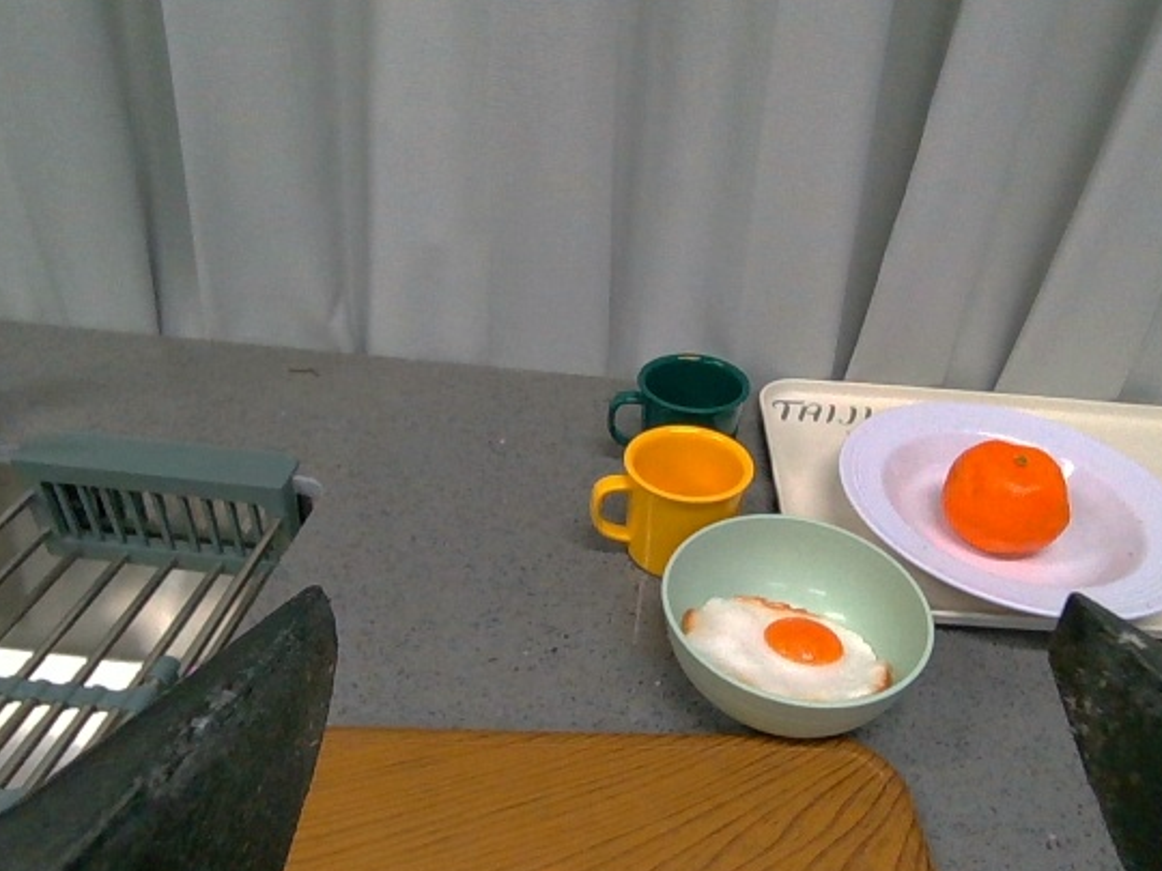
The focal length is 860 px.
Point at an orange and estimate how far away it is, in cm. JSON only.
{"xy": [1003, 487], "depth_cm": 51.5}
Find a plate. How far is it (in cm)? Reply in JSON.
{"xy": [1128, 551], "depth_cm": 53.3}
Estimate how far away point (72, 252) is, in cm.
69.0
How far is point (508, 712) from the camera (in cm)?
41.5
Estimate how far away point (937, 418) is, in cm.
65.0
